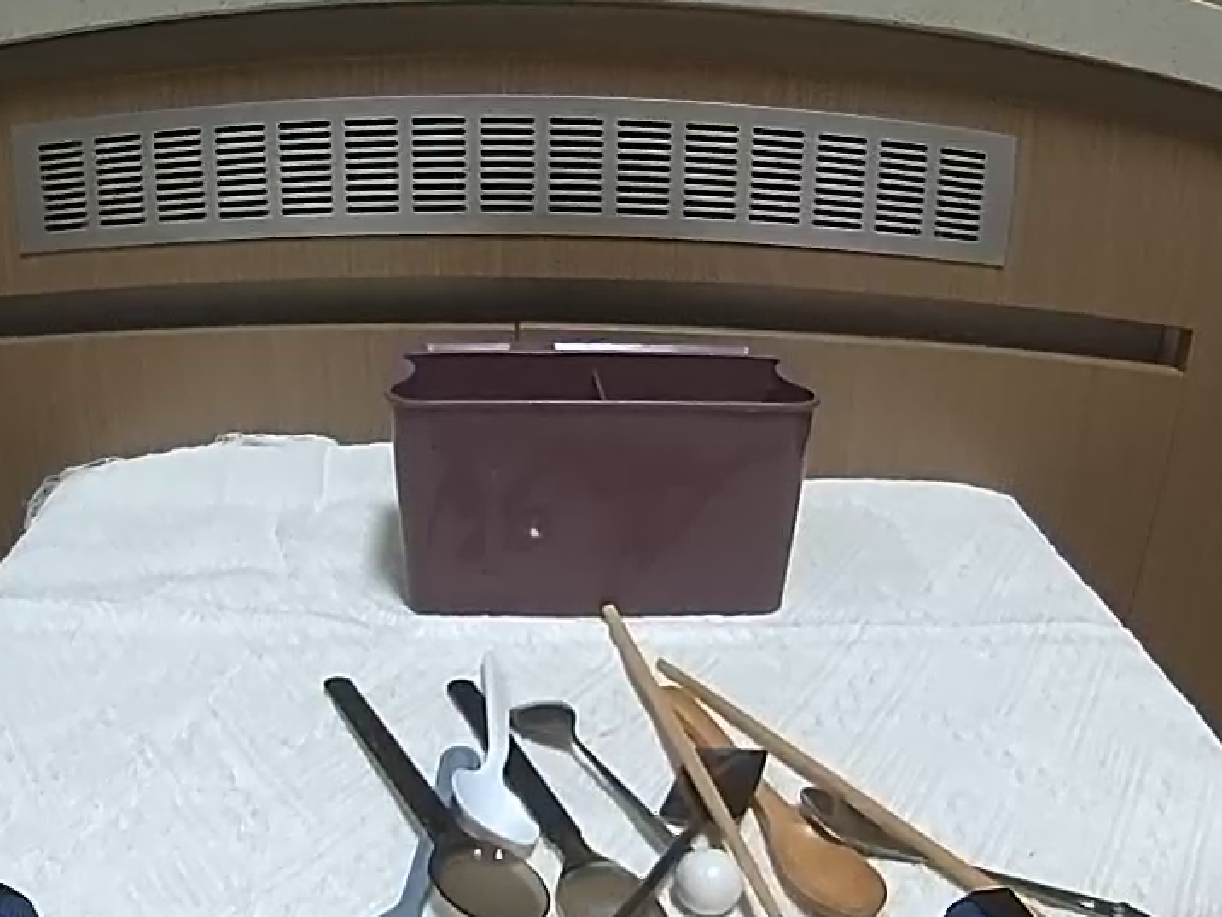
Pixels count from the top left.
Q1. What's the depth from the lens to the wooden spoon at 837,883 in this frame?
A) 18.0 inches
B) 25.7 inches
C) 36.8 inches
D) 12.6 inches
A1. D)

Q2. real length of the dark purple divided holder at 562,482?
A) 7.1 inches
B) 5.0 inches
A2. A)

